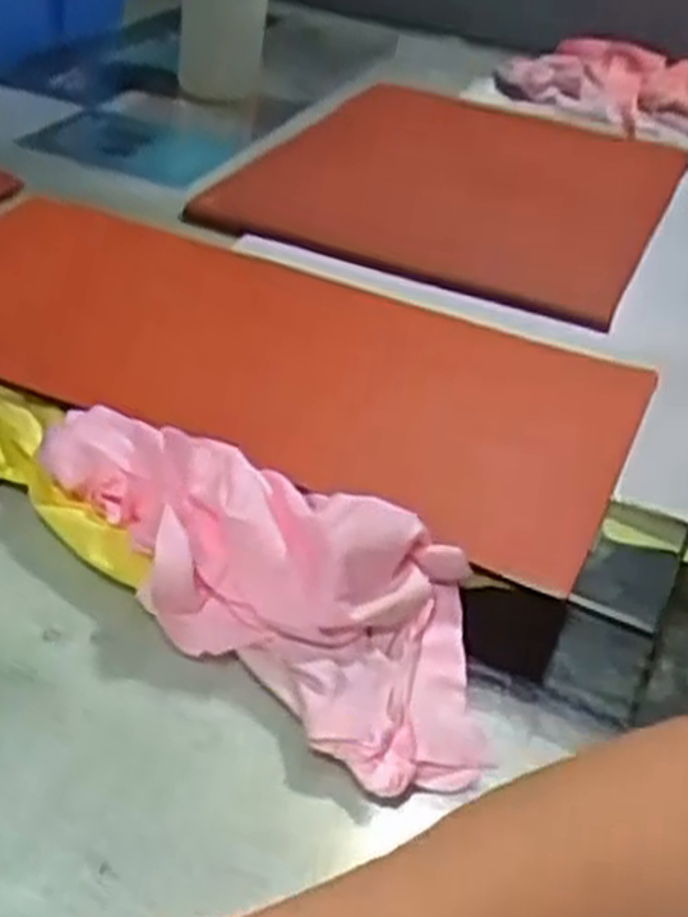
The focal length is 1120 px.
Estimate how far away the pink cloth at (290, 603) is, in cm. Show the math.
Endpoints: (47, 430), (487, 761)
Real size ≈ 22.6 cm
Size in pixels = sqrt((487 - 47)^2 + (761 - 430)^2) = 551 px
Depth = focal length * real size / size in pixels = 1120 * 22.6 / 551 = 45.9 cm
